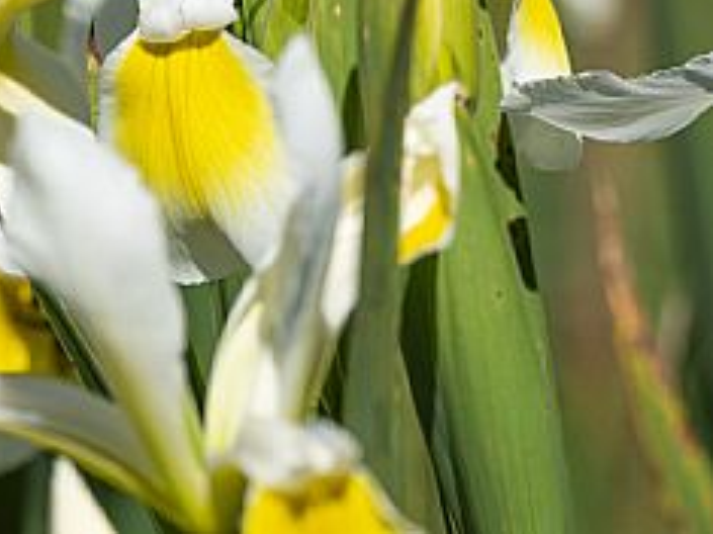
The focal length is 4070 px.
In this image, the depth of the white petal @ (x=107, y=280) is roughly 23.0 in.
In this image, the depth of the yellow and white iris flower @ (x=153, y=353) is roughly 23.3 in.
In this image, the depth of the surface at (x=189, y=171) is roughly 24.3 in.
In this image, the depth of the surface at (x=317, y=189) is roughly 22.9 in.
